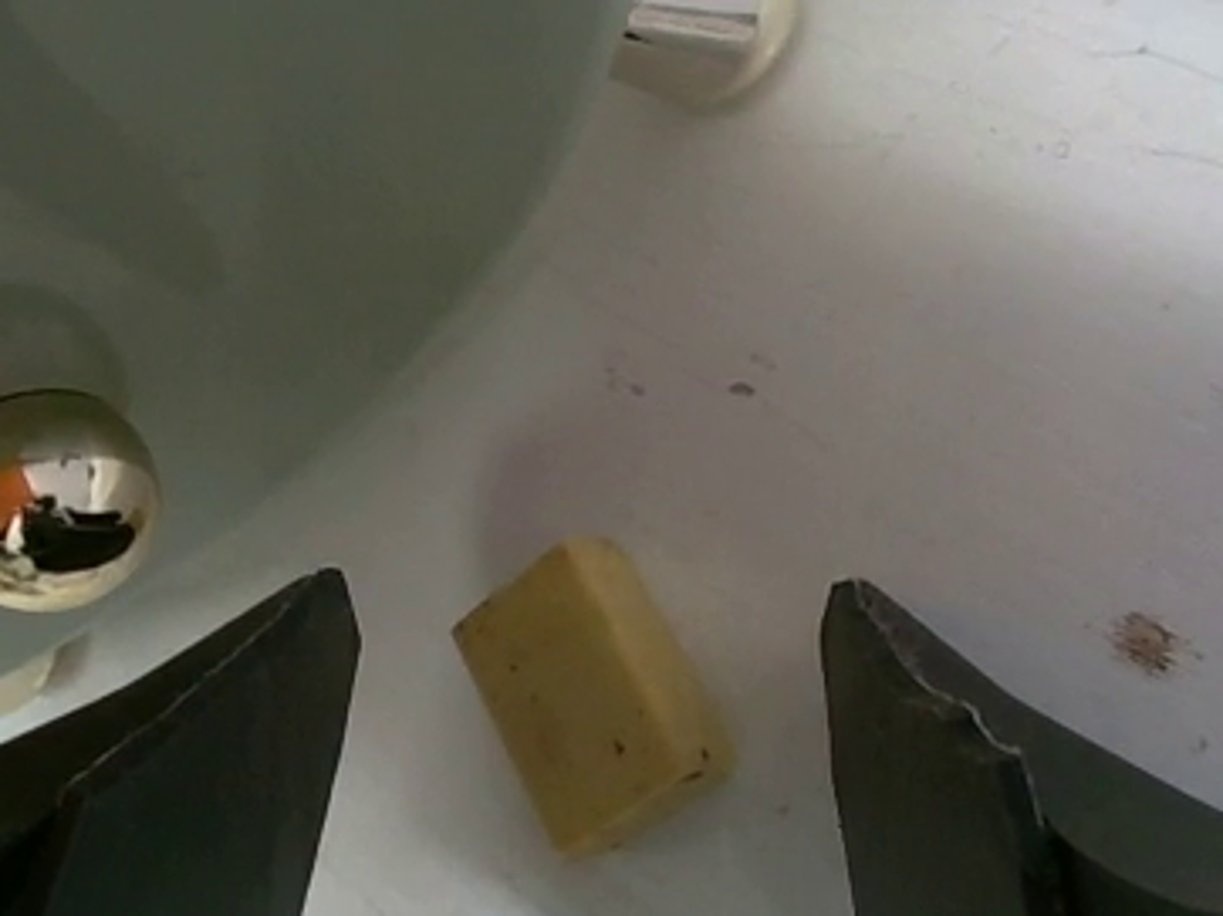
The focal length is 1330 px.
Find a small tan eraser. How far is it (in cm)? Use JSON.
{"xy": [616, 735], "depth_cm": 15.2}
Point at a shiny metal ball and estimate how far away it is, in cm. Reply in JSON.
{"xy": [38, 488], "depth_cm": 10.7}
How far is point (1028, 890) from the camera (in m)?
0.075
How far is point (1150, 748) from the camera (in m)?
0.133
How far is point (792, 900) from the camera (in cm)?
15.0
